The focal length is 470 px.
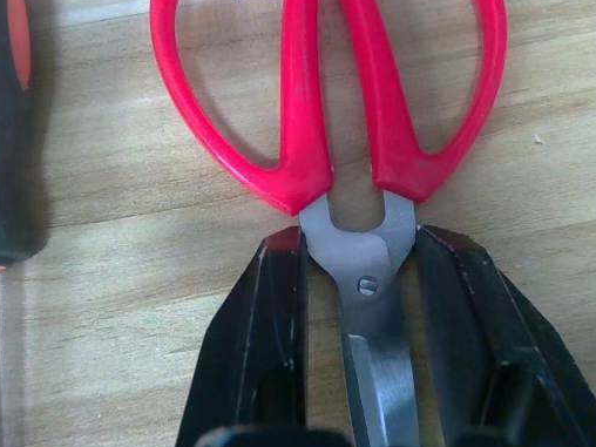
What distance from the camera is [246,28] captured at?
0.116m

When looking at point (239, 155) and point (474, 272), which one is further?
point (239, 155)

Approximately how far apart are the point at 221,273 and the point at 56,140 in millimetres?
53

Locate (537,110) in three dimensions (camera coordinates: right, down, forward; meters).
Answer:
(0.059, -0.028, 0.109)

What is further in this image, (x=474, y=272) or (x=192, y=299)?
(x=192, y=299)

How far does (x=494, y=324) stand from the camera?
7.0 centimetres

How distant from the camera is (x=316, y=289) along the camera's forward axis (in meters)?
0.104

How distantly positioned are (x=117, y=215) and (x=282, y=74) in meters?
0.052

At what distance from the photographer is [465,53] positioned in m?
0.112

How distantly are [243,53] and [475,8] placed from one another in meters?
0.061

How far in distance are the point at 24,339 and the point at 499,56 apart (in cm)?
12.8

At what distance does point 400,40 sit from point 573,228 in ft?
0.201

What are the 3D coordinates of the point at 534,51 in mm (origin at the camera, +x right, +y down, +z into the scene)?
(60, -44, 112)

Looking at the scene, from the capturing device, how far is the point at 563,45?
111mm

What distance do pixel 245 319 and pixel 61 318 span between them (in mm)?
54

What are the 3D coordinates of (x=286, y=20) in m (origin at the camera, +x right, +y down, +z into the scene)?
(-0.003, -0.050, 0.113)

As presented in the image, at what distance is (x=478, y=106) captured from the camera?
0.104 meters

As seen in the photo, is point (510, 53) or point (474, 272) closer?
point (474, 272)

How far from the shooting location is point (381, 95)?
10.7 centimetres

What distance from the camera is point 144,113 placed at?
0.115 metres

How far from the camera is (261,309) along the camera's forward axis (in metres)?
0.079
